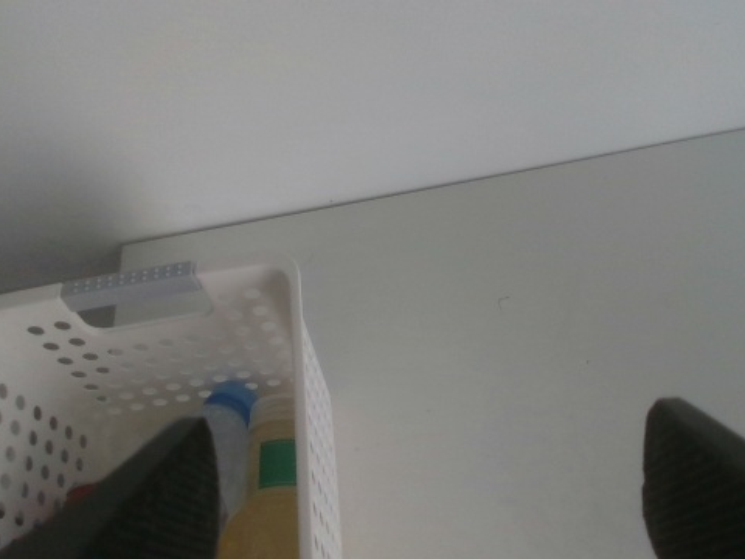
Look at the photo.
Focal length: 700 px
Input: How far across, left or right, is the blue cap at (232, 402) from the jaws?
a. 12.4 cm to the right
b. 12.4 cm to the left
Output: b.
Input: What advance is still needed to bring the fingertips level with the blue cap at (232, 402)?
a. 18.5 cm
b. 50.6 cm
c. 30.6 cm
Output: c.
